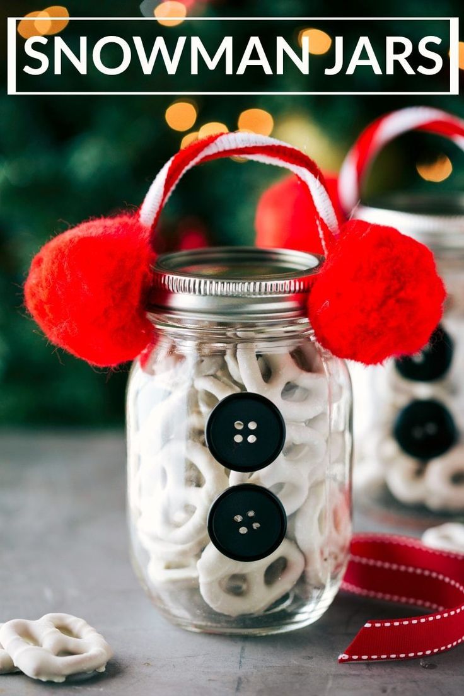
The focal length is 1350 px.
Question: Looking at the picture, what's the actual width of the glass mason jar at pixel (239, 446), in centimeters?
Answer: Looks like 8.4 centimeters.

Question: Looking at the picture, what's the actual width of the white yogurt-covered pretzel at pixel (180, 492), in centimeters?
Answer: Looks like 3.9 centimeters.

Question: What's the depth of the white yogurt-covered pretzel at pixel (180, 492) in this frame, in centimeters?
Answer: I'd say 51.8 centimeters.

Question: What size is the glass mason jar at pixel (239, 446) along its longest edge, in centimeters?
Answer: It's about 14.7 centimeters long.

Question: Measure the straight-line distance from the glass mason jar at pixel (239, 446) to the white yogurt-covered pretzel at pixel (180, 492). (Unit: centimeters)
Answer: About 3.2 centimeters, straight-line.

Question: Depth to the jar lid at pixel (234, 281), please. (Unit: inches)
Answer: It's about 19.8 inches away.

